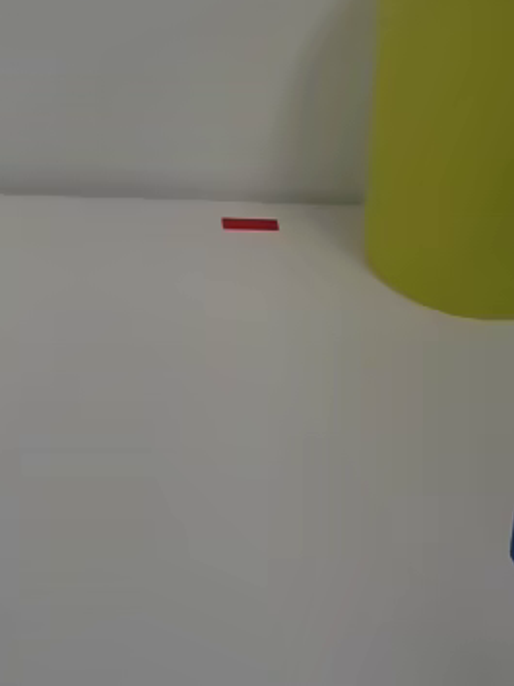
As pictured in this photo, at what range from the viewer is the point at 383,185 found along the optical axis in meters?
0.521

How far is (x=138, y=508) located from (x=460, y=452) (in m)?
0.178

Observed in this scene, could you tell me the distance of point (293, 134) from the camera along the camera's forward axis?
0.625 meters

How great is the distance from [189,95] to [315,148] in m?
0.113

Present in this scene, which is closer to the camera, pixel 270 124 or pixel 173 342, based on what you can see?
pixel 173 342

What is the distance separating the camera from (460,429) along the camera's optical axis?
1.442 feet

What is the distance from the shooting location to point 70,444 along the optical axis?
16.05 inches

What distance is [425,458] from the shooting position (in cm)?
41.9

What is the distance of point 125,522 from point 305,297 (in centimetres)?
23.0

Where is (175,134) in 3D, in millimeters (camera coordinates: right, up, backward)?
(-67, 172, -620)

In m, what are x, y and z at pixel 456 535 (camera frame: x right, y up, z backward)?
(0.097, -0.093, -0.377)

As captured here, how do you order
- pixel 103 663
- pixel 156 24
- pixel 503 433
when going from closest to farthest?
pixel 103 663
pixel 503 433
pixel 156 24

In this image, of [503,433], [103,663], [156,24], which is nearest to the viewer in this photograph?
[103,663]

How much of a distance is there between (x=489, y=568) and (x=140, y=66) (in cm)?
43.9

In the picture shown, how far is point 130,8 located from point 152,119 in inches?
3.42

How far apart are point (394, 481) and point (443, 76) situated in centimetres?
23.1

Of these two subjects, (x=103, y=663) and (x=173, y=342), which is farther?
(x=173, y=342)

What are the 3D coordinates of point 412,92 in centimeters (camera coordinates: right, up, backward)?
(9.4, 15.2, -45.8)

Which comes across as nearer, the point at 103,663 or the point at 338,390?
the point at 103,663

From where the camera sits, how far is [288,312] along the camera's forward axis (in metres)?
0.522

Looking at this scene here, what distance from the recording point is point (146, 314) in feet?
1.671

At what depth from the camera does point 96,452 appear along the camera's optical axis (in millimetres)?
405

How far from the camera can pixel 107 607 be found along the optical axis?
328mm
